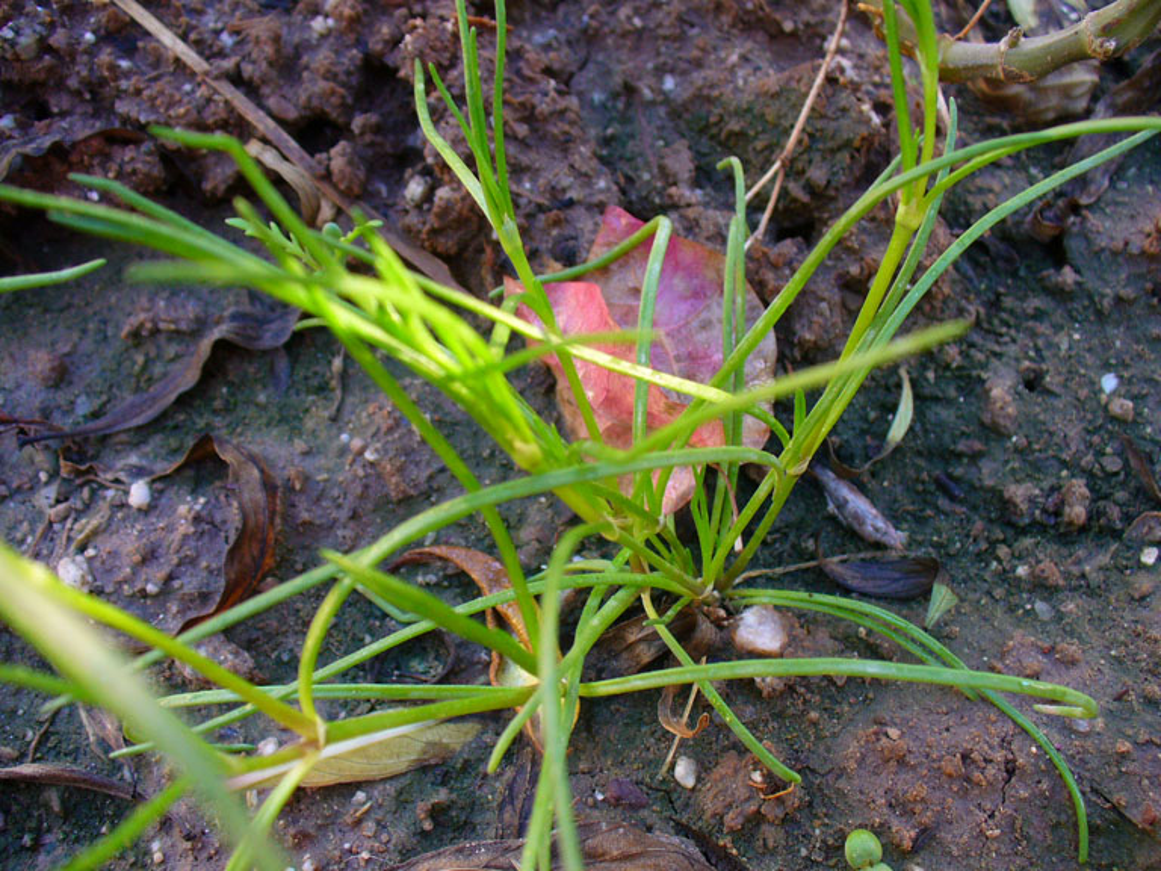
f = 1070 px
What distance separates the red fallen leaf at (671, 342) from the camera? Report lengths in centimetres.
The red fallen leaf at (671, 342) sits about 17cm away.

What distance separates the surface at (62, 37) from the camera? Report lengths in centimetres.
The surface at (62, 37) sits about 18cm away.

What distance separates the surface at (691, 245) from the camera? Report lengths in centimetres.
The surface at (691, 245) sits about 17cm away.

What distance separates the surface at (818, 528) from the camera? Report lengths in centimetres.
The surface at (818, 528) sits about 17cm away.

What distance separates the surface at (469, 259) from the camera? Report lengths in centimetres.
The surface at (469, 259) sits about 18cm away.

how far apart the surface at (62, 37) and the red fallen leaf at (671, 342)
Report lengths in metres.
Estimated: 0.11m.

